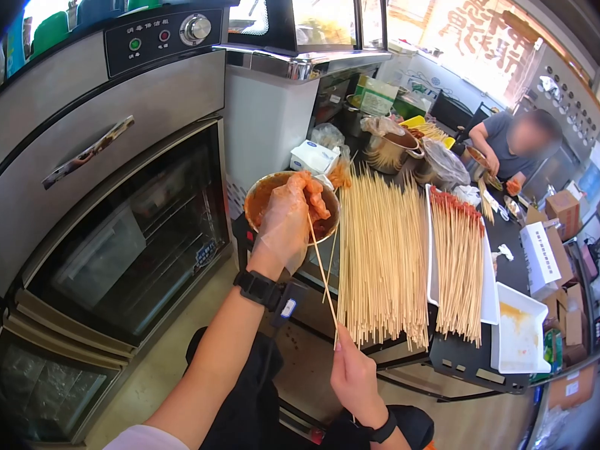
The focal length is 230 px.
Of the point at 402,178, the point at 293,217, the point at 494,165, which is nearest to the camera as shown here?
the point at 293,217

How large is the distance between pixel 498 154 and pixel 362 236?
105.7 centimetres

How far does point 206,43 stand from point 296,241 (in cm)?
37.0

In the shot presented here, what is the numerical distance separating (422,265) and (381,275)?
0.352 feet

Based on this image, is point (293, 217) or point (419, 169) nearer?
point (293, 217)

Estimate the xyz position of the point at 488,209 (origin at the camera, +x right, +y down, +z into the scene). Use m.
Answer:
(0.763, -0.062, 0.702)

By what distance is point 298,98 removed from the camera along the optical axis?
1.472ft

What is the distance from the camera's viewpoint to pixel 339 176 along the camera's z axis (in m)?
0.587

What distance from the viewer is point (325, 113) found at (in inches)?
30.36

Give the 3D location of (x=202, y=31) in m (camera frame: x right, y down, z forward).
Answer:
(-0.151, -0.295, 0.235)

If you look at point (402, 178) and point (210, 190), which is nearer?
point (210, 190)

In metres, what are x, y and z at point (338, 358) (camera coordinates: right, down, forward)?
(0.049, 0.174, 0.262)

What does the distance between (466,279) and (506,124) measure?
974 millimetres

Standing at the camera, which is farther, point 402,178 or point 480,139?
point 480,139

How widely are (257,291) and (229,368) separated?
11.4cm

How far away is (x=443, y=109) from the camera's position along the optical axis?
172.2 cm

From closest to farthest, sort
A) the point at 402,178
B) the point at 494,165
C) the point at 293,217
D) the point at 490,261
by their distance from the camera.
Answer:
the point at 293,217 → the point at 490,261 → the point at 402,178 → the point at 494,165

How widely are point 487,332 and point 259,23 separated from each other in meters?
0.884

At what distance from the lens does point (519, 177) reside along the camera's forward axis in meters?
0.750

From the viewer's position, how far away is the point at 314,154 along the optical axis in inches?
22.28

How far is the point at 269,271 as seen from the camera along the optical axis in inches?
11.44

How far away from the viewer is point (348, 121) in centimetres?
77.3

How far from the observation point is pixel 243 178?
656 mm
